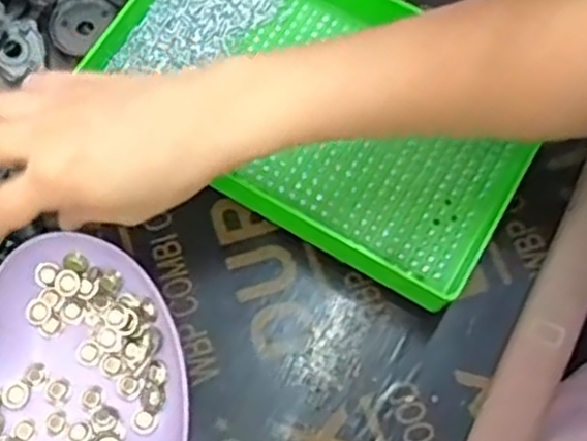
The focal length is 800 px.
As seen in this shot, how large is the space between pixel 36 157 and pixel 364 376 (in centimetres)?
20.8

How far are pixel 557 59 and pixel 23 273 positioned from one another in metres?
0.290

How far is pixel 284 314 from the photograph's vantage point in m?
0.446

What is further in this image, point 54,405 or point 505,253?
point 505,253

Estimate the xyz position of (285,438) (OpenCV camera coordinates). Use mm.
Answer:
(-4, 115, 421)

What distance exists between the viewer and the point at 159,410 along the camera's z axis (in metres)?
0.417

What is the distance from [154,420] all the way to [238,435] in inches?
1.78

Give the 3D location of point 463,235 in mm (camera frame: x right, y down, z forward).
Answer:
(93, 9, 455)

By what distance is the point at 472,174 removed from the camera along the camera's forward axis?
469 millimetres

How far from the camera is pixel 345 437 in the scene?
0.424 m

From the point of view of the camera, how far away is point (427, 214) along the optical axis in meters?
0.460

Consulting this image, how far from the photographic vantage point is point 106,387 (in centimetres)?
42.0

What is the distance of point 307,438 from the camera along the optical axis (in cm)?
42.2

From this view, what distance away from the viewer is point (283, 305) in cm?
44.8

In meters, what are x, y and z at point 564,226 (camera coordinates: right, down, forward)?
(0.151, 0.004, 0.467)

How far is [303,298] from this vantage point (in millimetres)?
451

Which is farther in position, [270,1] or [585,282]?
[270,1]

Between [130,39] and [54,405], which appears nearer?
[54,405]

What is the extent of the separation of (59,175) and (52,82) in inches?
2.35

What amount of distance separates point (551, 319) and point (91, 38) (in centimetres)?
31.6

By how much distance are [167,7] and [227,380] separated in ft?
0.746
